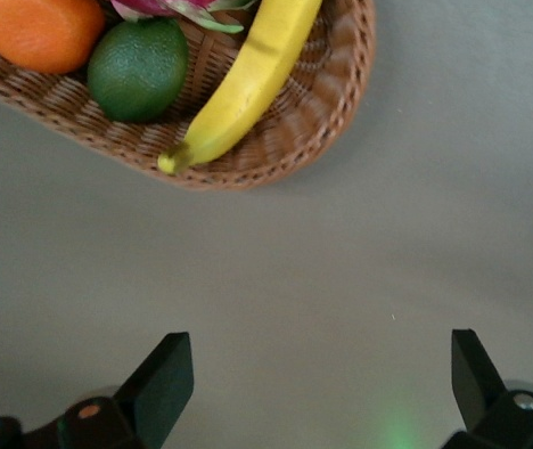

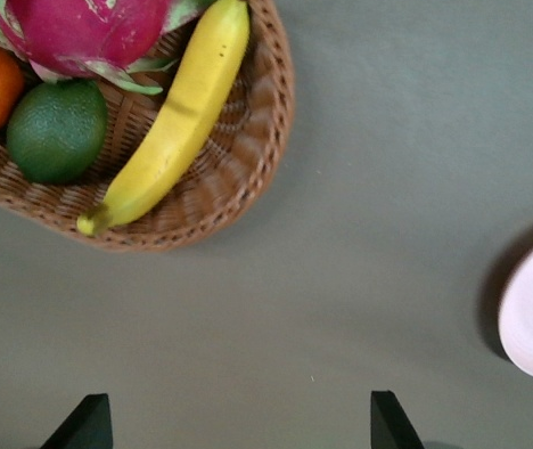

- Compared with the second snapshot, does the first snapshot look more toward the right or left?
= left
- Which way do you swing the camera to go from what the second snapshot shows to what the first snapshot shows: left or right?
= left
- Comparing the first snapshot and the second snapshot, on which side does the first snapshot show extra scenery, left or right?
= left
